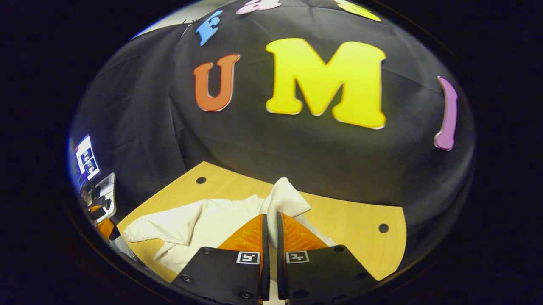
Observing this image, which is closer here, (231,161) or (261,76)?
(261,76)

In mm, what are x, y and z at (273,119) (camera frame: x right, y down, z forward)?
(4, -144, 460)

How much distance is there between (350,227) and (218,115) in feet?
2.48

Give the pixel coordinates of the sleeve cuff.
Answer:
[286, 198]

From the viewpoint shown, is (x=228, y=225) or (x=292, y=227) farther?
(x=228, y=225)

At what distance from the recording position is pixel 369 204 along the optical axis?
459 mm

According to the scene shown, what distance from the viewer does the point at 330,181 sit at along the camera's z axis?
0.49 metres

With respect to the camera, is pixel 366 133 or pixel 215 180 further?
pixel 215 180

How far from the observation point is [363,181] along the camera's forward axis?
0.42m

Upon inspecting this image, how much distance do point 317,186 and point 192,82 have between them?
857 millimetres

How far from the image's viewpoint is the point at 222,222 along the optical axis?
398 millimetres

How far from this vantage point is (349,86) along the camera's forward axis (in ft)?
0.95

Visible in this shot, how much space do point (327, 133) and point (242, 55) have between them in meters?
0.46

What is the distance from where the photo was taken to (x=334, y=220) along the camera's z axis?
405mm

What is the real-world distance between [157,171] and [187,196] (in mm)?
569

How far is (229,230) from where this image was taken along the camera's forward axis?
14.52 inches

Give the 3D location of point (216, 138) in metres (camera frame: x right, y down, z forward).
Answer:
(-0.289, -0.102, 0.653)

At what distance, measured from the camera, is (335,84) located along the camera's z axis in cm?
30.9
